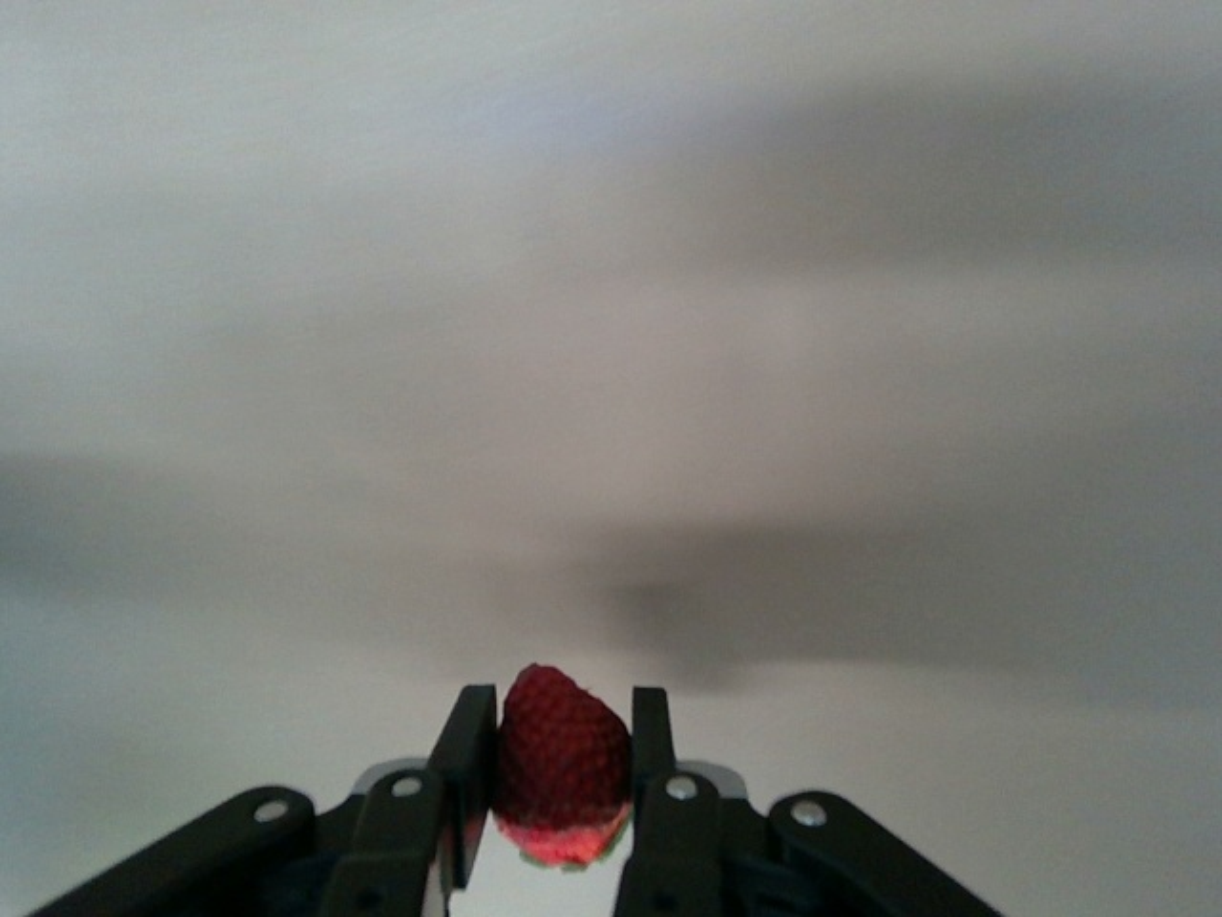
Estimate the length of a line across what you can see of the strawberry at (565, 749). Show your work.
Actual size ≈ 3.4 cm
Edges: (556, 865), (571, 678)
Size in pixels = √((571 − 556)² + (865 − 678)²) = 188 px
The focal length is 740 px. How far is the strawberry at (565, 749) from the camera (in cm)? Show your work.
Distance from the camera = focal length × actual size / size in pixels = 740 × 3.4 / 188 = 13.4 cm
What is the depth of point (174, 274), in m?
0.177
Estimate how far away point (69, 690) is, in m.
0.259
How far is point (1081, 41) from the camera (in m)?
0.124
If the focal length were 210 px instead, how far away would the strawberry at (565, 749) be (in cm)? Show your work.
Distance from the camera = focal length × actual size / size in pixels = 210 × 3.4 / 188 = 3.8 cm
